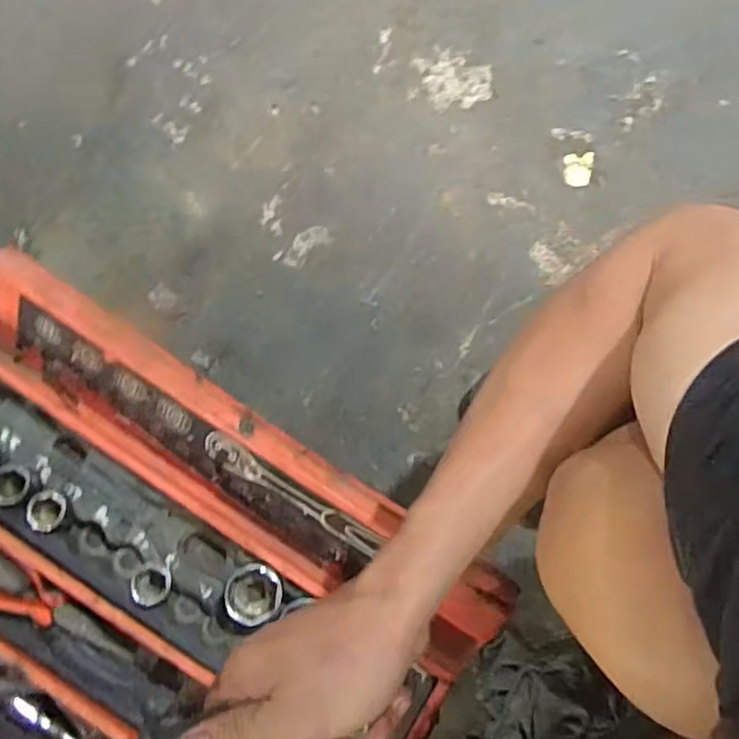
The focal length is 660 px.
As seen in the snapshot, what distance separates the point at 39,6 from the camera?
0.705 metres

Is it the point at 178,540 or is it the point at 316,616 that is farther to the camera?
the point at 178,540

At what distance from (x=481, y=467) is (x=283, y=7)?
582mm

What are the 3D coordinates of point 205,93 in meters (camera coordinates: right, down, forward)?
(-0.172, -0.291, 0.698)

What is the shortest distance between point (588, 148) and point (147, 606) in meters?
0.593

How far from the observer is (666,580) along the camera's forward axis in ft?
0.758

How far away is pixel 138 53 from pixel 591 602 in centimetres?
69.8

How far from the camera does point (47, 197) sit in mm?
697

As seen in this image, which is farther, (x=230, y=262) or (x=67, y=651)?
(x=230, y=262)

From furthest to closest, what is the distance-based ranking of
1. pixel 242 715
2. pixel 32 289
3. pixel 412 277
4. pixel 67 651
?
pixel 412 277 → pixel 67 651 → pixel 32 289 → pixel 242 715

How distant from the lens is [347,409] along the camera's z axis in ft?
2.220

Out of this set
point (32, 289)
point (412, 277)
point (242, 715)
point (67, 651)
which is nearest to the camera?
point (242, 715)

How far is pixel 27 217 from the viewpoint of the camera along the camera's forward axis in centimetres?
69.6

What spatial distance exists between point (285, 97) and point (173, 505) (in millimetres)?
432

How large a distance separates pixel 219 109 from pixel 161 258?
16.9 centimetres

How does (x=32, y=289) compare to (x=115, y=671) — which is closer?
(x=32, y=289)

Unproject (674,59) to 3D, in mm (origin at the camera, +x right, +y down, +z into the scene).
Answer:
(314, -319, 683)

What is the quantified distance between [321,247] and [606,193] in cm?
29.8

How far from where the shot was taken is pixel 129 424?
21.50 inches

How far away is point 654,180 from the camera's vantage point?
67.7 centimetres

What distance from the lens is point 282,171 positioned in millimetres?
687

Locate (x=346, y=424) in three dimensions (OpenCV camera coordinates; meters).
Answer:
(-0.023, 0.056, 0.676)

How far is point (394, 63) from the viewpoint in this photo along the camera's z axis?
69.2 cm
